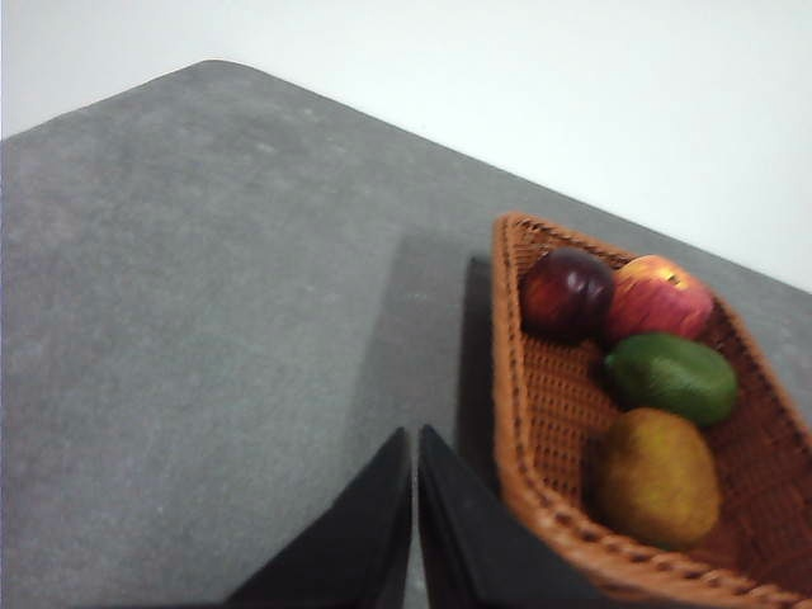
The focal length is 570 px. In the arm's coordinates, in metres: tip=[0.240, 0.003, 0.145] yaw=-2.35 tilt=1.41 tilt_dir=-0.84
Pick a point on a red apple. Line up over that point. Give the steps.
Red apple: at (657, 297)
Where the gripper would land: below the image
Gap right in the image ≈ 0.185 m
Gap up in the image ≈ 0.242 m
Image right, in the arm's axes = (cos(yaw), sin(yaw)) = (cos(-2.35), sin(-2.35)) = (-0.703, -0.711)
Image up, in the arm's axes = (-sin(yaw), cos(yaw)) = (0.711, -0.703)
Move = gap right × image right + gap up × image up = 0.185 × (-0.703, -0.711) + 0.242 × (0.711, -0.703) = (0.042, -0.302) m
Goal = tip + move = (0.240, 0.003) + (0.042, -0.302) = (0.282, -0.299) m
Distance to move = √(0.042² + (-0.302)²) = 0.305 m
Lined up before moving (within 0.02 m)? 0.305 ≥ 0.02, so no
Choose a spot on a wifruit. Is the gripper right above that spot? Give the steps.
Wifruit: at (657, 475)
Where the gripper would land: below the image
Gap right in the image ≈ 0.140 m
Gap up in the image ≈ 0.096 m
Image right, in the arm's axes = (cos(yaw), sin(yaw)) = (cos(-2.35), sin(-2.35)) = (-0.703, -0.711)
Image up, in the arm's axes = (-sin(yaw), cos(yaw)) = (0.711, -0.703)
Move = gap right × image right + gap up × image up = 0.140 × (-0.703, -0.711) + 0.096 × (0.711, -0.703) = (-0.030, -0.167) m
Goal = tip + move = (0.240, 0.003) + (-0.030, -0.167) = (0.210, -0.164) m
Distance to move = √((-0.030)² + (-0.167)²) = 0.170 m
Lined up (within 0.02 m)? 0.170 ≥ 0.02, so no
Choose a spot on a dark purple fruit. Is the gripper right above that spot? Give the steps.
Dark purple fruit: at (565, 292)
Where the gripper would land: below the image
Gap right in the image ≈ 0.122 m
Gap up in the image ≈ 0.235 m
Image right, in the arm's axes = (cos(yaw), sin(yaw)) = (cos(-2.35), sin(-2.35)) = (-0.703, -0.711)
Image up, in the arm's axes = (-sin(yaw), cos(yaw)) = (0.711, -0.703)
Move = gap right × image right + gap up × image up = 0.122 × (-0.703, -0.711) + 0.235 × (0.711, -0.703) = (0.081, -0.252) m
Goal = tip + move = (0.240, 0.003) + (0.081, -0.252) = (0.321, -0.249) m
Distance to move = √(0.081² + (-0.252)²) = 0.265 m
Lined up (within 0.02 m)? 0.265 ≥ 0.02, so no
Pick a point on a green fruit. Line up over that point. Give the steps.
Green fruit: at (673, 377)
Where the gripper would land: below the image
Gap right in the image ≈ 0.185 m
Gap up in the image ≈ 0.184 m
Image right, in the arm's axes = (cos(yaw), sin(yaw)) = (cos(-2.35), sin(-2.35)) = (-0.703, -0.711)
Image up, in the arm's axes = (-sin(yaw), cos(yaw)) = (0.711, -0.703)
Move = gap right × image right + gap up × image up = 0.185 × (-0.703, -0.711) + 0.184 × (0.711, -0.703) = (0.001, -0.261) m
Goal = tip + move = (0.240, 0.003) + (0.001, -0.261) = (0.241, -0.258) m
Distance to move = √(0.001² + (-0.261)²) = 0.261 m
Lined up before moving (within 0.02 m)? 0.261 ≥ 0.02, so no
